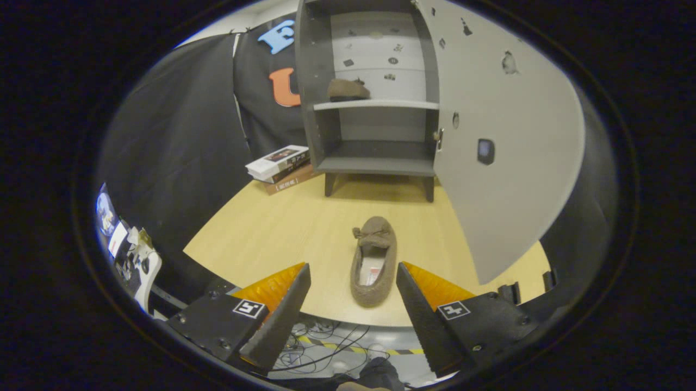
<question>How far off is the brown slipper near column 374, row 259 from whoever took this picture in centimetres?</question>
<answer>approximately 36.0 centimetres</answer>
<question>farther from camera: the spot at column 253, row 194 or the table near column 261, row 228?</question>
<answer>the spot at column 253, row 194</answer>
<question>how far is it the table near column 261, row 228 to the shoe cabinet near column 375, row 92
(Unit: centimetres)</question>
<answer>approximately 66.7 centimetres</answer>
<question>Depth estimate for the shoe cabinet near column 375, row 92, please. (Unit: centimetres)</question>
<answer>approximately 54.0 centimetres</answer>
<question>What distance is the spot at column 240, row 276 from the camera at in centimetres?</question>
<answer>approximately 32.5 centimetres</answer>
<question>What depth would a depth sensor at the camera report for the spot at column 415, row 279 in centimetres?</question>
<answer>approximately 11.3 centimetres</answer>
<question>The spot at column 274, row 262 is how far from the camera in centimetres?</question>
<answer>approximately 36.5 centimetres</answer>
